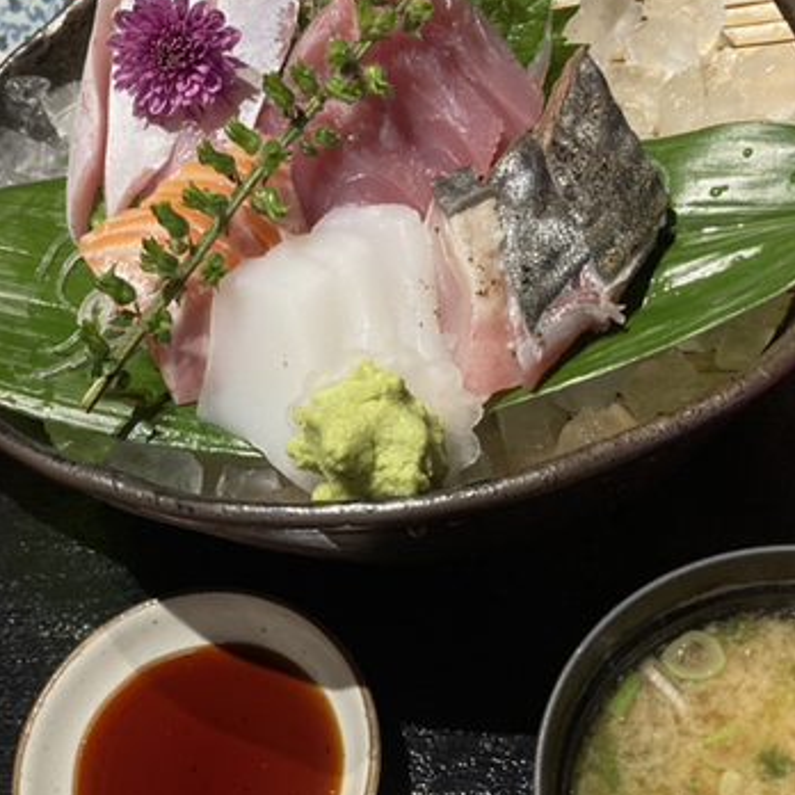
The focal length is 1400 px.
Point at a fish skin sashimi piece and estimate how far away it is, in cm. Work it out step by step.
Position in the image: (544, 238)
Endpoints: (471, 389), (613, 101)
Size in the image = √((613 − 471)² + (389 − 101)²) = 321 px
True size ≈ 7.3 cm
Depth = focal length × true size ÷ size in the image = 1400 × 7.3 ÷ 321 = 31.8 cm
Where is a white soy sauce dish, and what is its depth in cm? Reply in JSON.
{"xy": [186, 784], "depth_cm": 35.6}
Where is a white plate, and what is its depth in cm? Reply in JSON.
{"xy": [81, 711], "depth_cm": 36.5}
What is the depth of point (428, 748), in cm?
35.4
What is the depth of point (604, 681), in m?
0.309
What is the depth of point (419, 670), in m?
0.365
